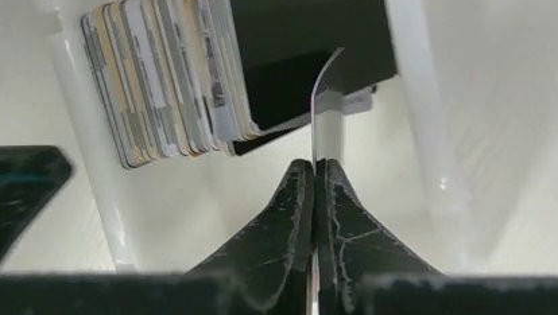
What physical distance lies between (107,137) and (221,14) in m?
0.058

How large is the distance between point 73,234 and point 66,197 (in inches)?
0.79

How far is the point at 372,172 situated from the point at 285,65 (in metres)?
0.089

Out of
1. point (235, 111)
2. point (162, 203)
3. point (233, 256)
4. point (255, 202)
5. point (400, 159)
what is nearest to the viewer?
point (233, 256)

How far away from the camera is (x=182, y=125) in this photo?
0.194 meters

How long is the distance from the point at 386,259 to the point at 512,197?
0.632 ft

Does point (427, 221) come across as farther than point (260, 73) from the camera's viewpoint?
Yes

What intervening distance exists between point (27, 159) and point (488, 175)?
18.3 cm

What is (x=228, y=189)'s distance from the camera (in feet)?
0.918

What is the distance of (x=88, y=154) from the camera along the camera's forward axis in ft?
0.660

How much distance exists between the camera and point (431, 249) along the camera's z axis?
269 millimetres

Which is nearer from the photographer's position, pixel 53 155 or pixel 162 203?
pixel 53 155

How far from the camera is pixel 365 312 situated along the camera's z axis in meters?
0.035

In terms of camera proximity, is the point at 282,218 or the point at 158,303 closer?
the point at 158,303

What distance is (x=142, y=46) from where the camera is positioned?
189 mm

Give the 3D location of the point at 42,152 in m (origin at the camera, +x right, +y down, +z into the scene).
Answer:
(-0.073, -0.002, 0.188)

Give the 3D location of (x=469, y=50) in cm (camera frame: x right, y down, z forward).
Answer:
(8.1, -4.5, 23.9)

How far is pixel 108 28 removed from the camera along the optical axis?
189mm

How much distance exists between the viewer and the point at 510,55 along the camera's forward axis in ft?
0.775

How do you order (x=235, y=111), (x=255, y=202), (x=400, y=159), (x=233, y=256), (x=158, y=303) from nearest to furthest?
(x=158, y=303), (x=233, y=256), (x=235, y=111), (x=400, y=159), (x=255, y=202)

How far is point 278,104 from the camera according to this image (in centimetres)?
19.2

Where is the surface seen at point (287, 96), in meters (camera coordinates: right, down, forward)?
(0.003, -0.021, 0.194)

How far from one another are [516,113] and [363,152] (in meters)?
0.069
